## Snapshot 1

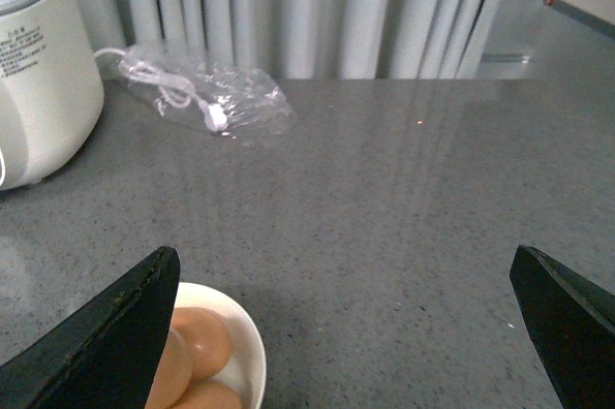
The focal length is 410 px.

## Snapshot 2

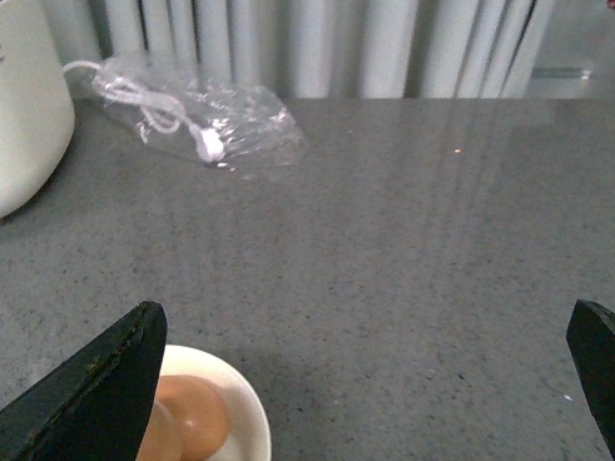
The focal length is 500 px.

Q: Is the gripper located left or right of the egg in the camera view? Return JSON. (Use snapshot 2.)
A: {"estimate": "right"}
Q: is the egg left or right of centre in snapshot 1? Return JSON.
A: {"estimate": "left"}
